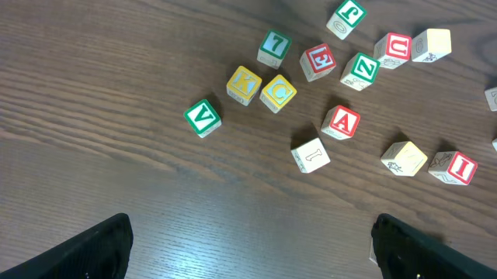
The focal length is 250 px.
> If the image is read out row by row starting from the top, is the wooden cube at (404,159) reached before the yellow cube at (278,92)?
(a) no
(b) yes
(a) no
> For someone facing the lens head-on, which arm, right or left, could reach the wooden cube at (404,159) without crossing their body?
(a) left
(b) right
(a) left
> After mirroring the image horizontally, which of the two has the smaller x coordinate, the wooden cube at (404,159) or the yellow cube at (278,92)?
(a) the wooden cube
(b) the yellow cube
(a) the wooden cube
